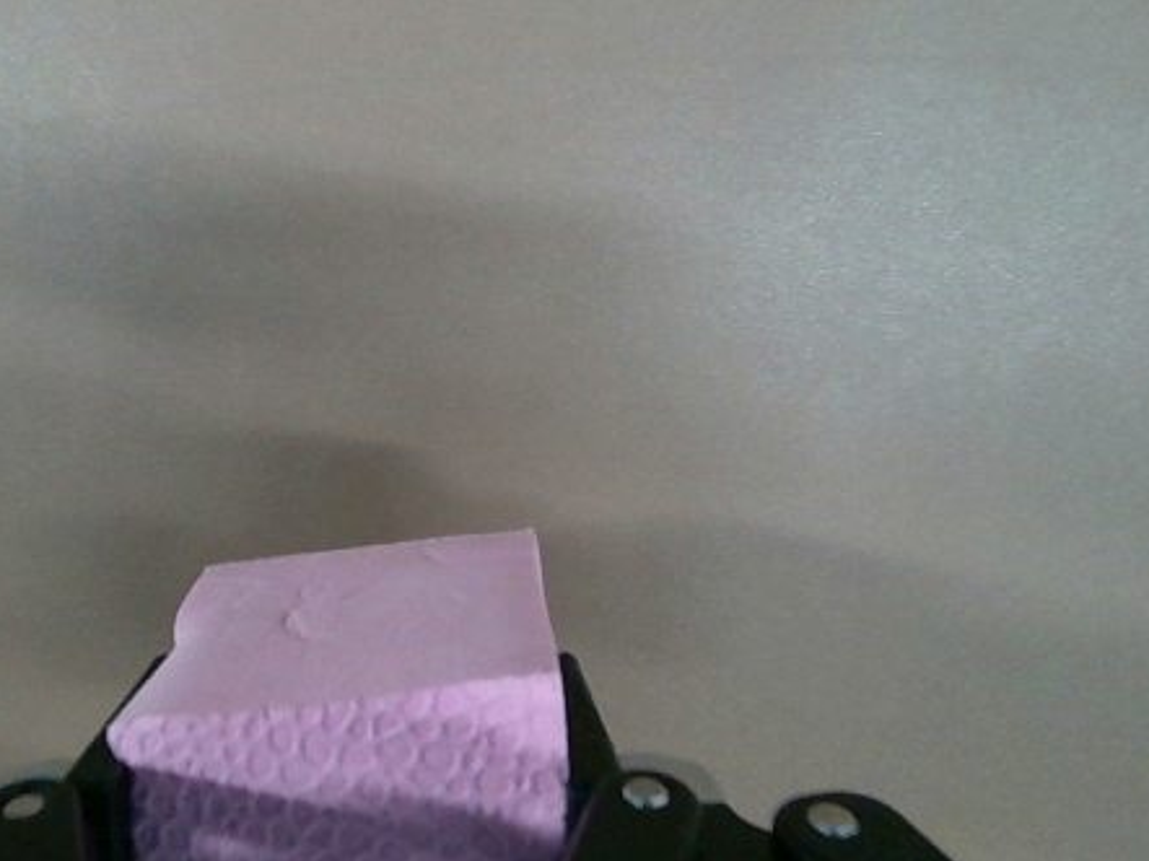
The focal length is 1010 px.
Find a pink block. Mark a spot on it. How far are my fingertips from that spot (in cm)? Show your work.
Where the fingertips would meet: at (365, 696), depth: about 16.4 cm
Pink block: at (341, 743), depth: about 11.9 cm
Ahead = object depth - fingertip depth = 11.9 - 16.4 = -4.5 cm
Right of the fingertips: about 0.0 cm
Down from the fingertips: about -1.1 cm
Distance = sqrt(ahead^2 + right^2 + down^2) = sqrt((-4.5)^2 + 0.0^2 + (-1.1)^2) = 4.6 cm
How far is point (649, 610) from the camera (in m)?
0.240
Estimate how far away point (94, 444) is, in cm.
25.8
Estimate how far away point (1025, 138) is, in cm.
21.9
